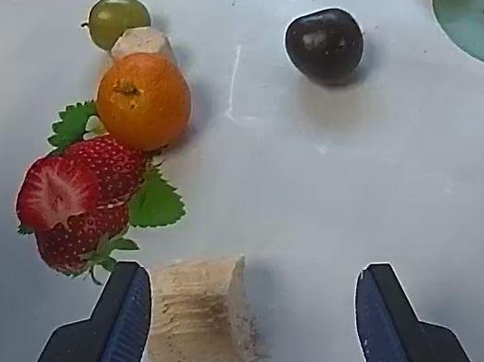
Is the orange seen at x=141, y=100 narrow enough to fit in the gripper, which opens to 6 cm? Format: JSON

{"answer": true}

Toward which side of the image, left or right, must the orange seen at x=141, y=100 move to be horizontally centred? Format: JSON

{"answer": "right"}

